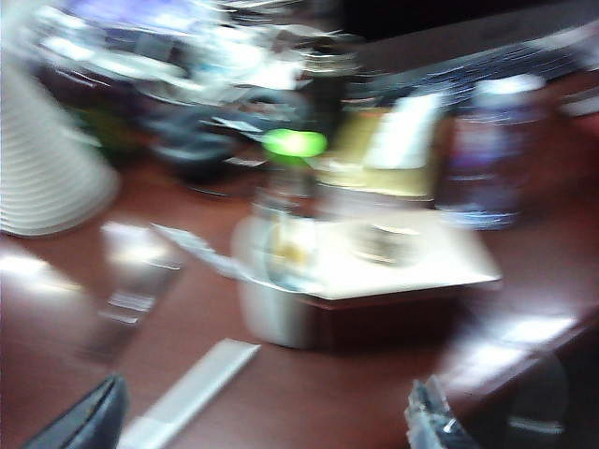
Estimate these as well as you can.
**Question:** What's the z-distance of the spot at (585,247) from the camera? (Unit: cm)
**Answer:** 50.7 centimetres

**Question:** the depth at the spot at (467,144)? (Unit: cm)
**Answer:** 47.3 centimetres

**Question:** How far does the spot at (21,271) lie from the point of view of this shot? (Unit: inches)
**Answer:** 20.4 inches

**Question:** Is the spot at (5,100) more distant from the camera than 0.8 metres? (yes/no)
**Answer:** No

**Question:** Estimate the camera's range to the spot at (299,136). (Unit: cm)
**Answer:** 56.1 centimetres

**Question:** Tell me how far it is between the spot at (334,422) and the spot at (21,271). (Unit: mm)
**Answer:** 413 millimetres

